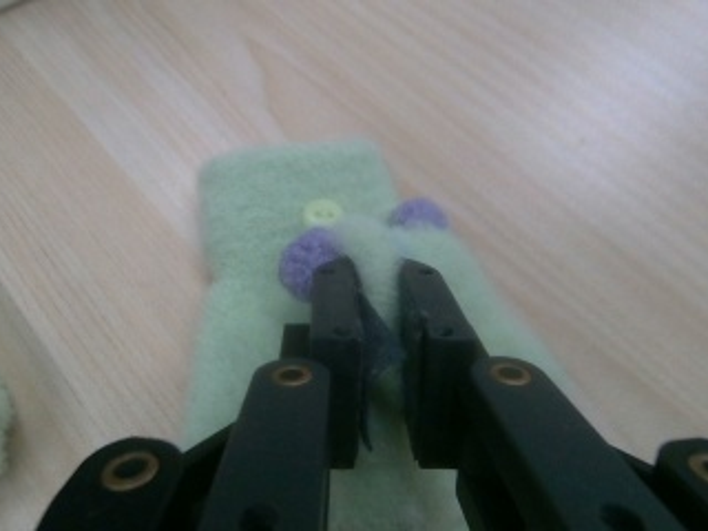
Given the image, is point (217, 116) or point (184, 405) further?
point (217, 116)

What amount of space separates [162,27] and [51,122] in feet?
0.190

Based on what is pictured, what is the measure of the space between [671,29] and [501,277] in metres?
0.148

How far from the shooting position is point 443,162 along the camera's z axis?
167mm

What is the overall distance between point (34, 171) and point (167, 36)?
7.3 centimetres

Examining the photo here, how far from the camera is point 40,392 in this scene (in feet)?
0.397

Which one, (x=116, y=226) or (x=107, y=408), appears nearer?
(x=107, y=408)

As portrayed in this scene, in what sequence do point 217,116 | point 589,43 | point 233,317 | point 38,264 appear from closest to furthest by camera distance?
1. point 233,317
2. point 38,264
3. point 217,116
4. point 589,43

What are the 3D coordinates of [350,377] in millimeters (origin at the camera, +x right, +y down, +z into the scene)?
(-1, 17, 75)

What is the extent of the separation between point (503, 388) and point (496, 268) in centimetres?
8.8

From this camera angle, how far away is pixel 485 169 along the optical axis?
6.58 inches

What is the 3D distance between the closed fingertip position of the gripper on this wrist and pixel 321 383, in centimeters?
4.8

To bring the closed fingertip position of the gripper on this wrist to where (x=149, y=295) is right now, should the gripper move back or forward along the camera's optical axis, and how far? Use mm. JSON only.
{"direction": "forward", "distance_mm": 23}

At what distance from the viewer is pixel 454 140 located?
171 millimetres

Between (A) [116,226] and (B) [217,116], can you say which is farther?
(B) [217,116]

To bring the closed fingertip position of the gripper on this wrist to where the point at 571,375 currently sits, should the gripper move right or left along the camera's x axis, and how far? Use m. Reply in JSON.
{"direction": "right", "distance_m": 0.059}

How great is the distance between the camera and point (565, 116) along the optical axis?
18.1 centimetres

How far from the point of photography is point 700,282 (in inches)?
6.13

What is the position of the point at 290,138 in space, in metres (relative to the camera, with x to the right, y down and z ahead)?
(-0.022, -0.044, 0.165)

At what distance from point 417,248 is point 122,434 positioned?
0.090 meters

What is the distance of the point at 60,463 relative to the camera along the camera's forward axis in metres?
0.114

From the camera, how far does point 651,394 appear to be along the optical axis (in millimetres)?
138

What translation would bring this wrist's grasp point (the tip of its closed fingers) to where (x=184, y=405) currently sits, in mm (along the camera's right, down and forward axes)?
(-45, 29, 6)

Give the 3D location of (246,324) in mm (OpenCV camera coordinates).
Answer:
(-24, 13, 108)

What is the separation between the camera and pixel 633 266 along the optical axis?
156 mm

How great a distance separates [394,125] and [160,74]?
88 mm

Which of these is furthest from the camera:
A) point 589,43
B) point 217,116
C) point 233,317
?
point 589,43
